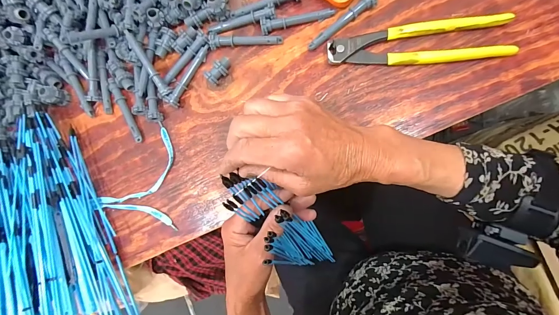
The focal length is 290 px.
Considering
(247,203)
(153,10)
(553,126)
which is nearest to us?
(247,203)

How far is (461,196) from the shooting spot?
0.264 m

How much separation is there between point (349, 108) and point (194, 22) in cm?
23.7

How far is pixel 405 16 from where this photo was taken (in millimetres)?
356

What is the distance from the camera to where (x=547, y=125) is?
68.0cm

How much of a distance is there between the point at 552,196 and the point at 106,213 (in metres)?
0.501

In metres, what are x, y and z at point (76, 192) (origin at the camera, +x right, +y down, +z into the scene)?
(-0.273, 0.047, 0.388)

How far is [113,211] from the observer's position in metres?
0.404

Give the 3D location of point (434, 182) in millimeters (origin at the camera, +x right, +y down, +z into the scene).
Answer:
(137, 22, 256)

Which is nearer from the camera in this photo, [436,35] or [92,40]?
[436,35]

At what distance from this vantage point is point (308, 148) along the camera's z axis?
0.235m

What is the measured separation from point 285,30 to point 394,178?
0.241 meters

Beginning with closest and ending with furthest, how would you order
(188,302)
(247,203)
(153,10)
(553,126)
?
(247,203), (153,10), (553,126), (188,302)

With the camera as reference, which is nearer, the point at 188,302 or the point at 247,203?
the point at 247,203

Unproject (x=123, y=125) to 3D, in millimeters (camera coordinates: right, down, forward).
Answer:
(-223, -46, 415)

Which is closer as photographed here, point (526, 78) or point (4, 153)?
point (526, 78)

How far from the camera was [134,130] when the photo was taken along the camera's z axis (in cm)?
39.7

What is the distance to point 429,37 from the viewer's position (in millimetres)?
345

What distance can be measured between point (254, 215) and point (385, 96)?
0.209m

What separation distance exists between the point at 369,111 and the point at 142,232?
0.335m

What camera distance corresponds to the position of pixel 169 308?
1.202 metres

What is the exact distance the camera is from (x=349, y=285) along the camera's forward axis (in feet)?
1.511

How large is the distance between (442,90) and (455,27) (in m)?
0.072
